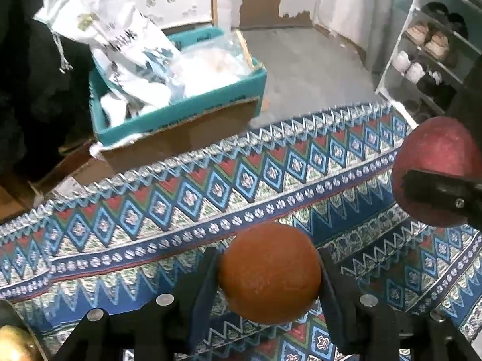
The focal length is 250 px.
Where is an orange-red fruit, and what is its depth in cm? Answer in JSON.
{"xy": [270, 276], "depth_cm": 9.0}
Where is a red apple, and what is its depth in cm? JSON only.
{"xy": [440, 145], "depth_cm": 10.6}
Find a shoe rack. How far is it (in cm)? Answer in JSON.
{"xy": [396, 87], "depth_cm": 101.5}
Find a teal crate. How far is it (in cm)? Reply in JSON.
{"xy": [250, 87], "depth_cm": 45.7}
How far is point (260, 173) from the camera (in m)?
0.301
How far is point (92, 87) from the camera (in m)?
0.380
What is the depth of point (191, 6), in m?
0.485
